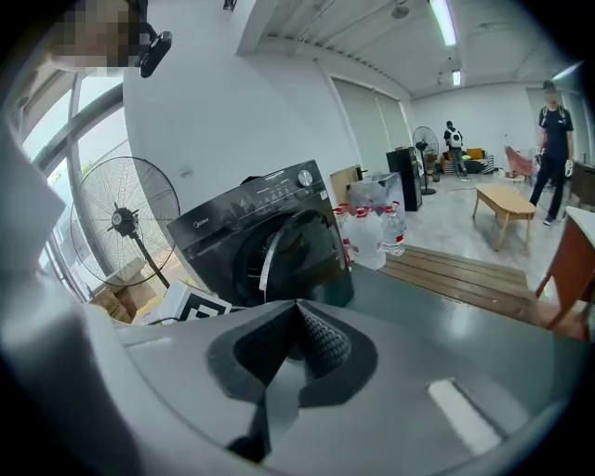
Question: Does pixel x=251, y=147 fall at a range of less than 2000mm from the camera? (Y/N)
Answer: Y

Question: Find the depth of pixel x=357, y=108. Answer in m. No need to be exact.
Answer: 1.91m

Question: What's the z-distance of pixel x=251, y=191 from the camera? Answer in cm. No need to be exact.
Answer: 44cm

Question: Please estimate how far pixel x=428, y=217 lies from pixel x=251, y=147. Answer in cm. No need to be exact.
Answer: 257cm

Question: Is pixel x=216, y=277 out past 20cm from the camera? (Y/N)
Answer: Y

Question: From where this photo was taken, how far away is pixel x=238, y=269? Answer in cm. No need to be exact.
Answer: 46cm

